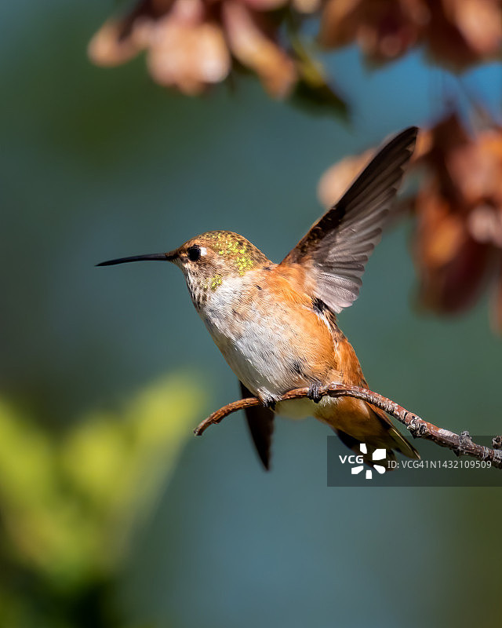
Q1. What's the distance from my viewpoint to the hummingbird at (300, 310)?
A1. ~9.3 inches

